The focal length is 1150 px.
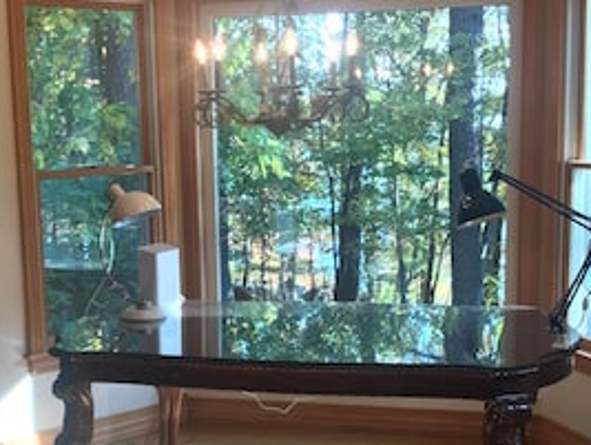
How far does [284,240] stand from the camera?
5588 millimetres

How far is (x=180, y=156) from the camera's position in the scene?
547 centimetres

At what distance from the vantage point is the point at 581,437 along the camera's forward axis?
491 cm

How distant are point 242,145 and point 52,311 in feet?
3.94

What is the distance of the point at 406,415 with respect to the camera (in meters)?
5.41

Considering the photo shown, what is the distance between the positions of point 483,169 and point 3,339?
2268 mm

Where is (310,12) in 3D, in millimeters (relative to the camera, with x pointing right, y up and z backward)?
(69, 951, -5382)

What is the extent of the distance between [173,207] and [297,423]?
1194mm

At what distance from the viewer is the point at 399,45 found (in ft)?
17.5

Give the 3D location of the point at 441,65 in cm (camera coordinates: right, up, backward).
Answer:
(66, 70, -532)

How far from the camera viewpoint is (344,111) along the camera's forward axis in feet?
12.3

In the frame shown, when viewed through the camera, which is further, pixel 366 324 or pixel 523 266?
pixel 523 266

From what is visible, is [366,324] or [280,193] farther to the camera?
[280,193]

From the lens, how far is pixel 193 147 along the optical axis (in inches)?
216

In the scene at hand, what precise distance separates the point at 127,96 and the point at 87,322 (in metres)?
1.50

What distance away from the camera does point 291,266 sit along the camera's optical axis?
5612 mm

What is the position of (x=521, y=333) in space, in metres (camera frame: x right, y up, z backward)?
(0.75, -0.37, -3.83)

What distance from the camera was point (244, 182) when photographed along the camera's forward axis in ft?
18.2

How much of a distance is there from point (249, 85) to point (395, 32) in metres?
0.72

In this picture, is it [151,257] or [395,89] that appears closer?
[151,257]

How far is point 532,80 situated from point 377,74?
0.70 meters
